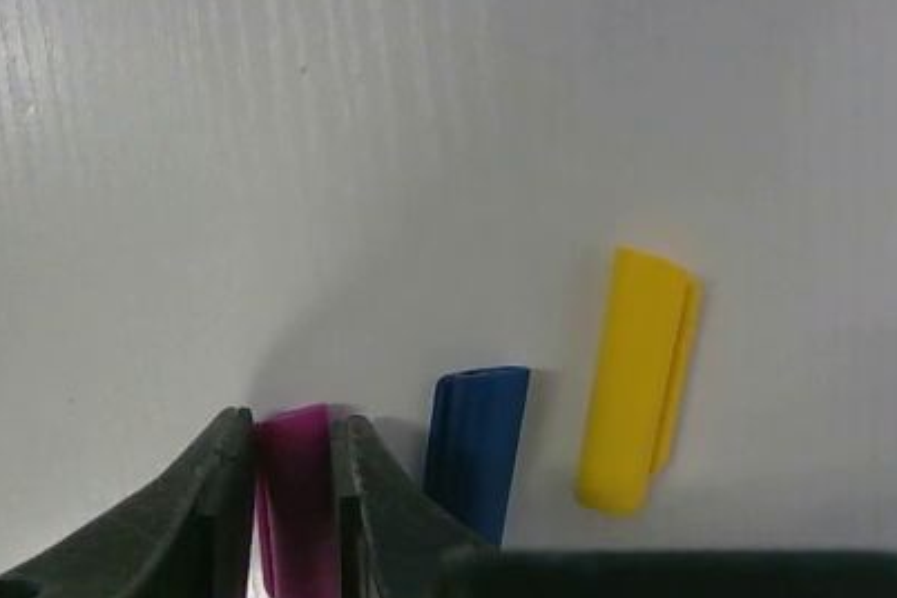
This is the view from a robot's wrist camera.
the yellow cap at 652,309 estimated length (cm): 4.1
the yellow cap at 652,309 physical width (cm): 1.4
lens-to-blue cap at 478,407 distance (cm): 14.1
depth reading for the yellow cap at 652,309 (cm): 13.5
